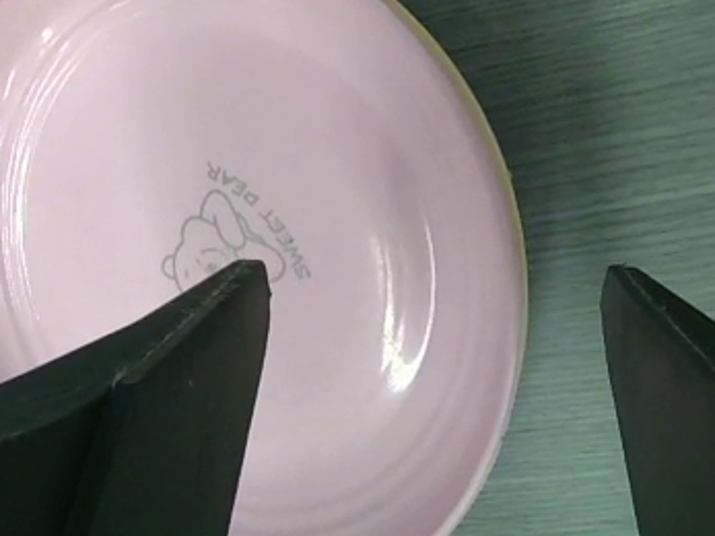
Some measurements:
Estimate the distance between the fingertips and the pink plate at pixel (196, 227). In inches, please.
4.8 inches.
